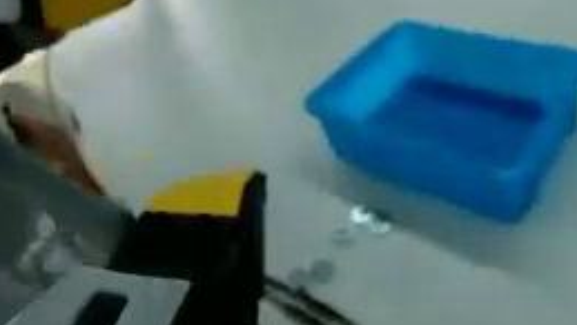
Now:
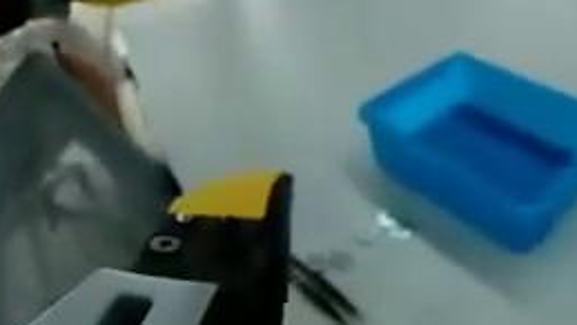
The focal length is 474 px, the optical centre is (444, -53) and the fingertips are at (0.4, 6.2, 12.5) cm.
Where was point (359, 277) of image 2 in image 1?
[345, 284]
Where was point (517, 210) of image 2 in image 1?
[498, 177]
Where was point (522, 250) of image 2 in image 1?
[512, 220]
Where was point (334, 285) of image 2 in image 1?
[321, 299]
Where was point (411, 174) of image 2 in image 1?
[375, 161]
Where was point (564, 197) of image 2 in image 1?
[545, 153]
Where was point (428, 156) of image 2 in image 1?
[390, 138]
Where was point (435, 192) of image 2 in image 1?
[406, 175]
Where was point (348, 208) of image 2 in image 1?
[317, 209]
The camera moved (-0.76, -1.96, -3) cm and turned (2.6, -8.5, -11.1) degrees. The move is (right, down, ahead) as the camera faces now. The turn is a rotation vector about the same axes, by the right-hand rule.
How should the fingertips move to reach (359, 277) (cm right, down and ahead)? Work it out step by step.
Same point in image 1: (345, 284)
Lens distortion: too large to triangulate
Estimated depth ≈ 24.9 cm
Right of the camera ≈ -5.5 cm
Down from the camera ≈ 21.3 cm
From the fingertips = (right, down, depth) - fingertips = (-5.5, 21.3, 24.9) - (0.4, 6.2, 12.5) = (-5.9, 15.1, 12.4) cm
Between the fingers? no
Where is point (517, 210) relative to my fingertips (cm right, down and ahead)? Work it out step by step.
Same point in image 1: (498, 177)
Lens distortion: too large to triangulate
Estimated depth ≈ 24.8 cm
Right of the camera ≈ 4.4 cm
Down from the camera ≈ 15.6 cm
From the fingertips = (right, down, depth) - fingertips = (4.4, 15.6, 24.8) - (0.4, 6.2, 12.5) = (4.0, 9.4, 12.3) cm
Between the fingers? no
